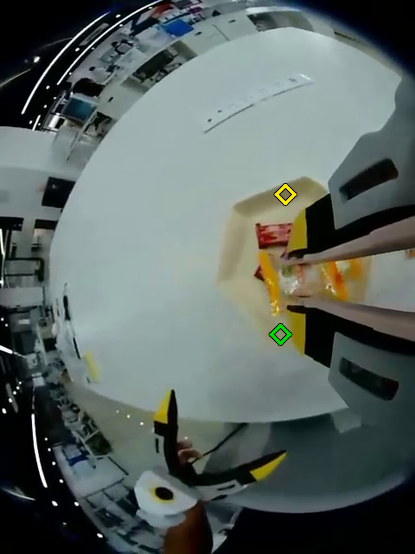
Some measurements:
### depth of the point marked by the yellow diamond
21.5 centimetres or so.

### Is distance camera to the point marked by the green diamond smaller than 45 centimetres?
Yes.

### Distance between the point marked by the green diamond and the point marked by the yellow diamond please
~19.6 centimetres

